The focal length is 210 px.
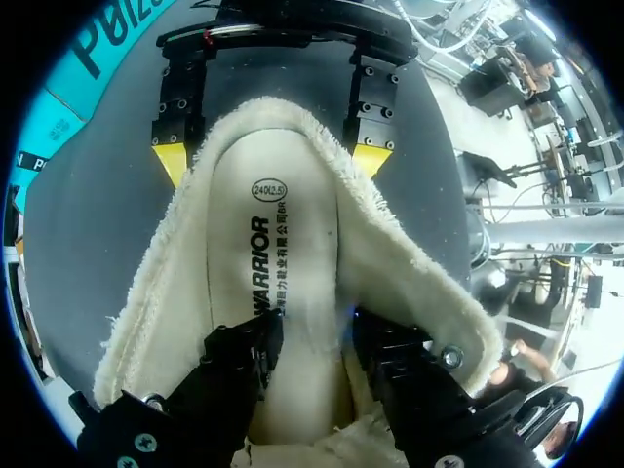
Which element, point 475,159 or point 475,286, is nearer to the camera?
point 475,159

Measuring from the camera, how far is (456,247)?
0.151 m

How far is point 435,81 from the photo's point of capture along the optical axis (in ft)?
3.642

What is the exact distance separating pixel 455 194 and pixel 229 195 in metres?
0.180

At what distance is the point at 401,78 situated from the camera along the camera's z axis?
14.8 cm

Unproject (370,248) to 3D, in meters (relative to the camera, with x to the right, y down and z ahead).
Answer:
(0.022, 0.003, 0.086)

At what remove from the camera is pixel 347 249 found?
99 millimetres

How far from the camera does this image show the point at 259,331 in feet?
0.256

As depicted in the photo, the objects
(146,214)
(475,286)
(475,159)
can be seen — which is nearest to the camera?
(146,214)

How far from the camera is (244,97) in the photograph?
0.117m

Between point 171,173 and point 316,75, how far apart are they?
0.441 ft

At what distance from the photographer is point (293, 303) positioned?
0.101 m

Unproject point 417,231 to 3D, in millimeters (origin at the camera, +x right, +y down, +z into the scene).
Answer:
(75, -7, 142)

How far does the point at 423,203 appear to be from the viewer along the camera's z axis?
144 mm

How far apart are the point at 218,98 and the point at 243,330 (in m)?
0.153

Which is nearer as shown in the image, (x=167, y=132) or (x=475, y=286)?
(x=167, y=132)

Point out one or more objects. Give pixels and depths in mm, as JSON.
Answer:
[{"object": "cream insole", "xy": [258, 264], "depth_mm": 97}]

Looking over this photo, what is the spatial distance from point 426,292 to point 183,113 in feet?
0.413
